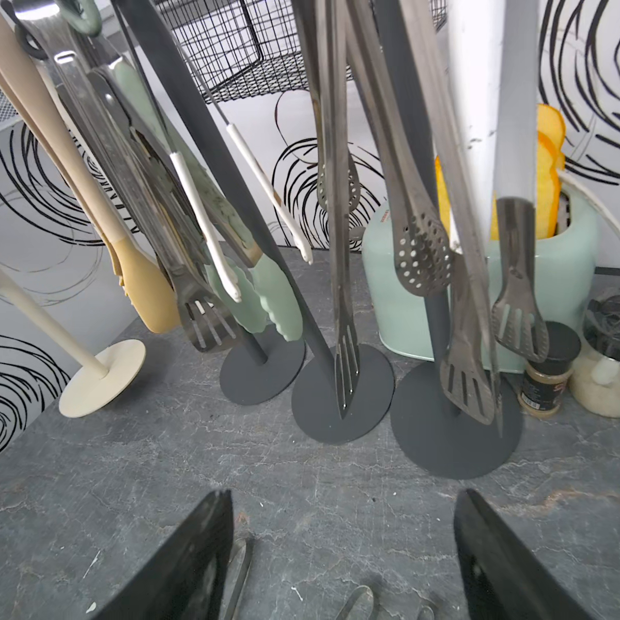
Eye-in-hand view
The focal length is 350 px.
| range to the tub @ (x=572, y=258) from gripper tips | 29 centimeters. |
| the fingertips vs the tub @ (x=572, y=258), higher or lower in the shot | Lower. |
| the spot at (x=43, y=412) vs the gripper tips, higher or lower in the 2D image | Higher. |
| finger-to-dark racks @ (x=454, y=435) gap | 31 centimeters. |
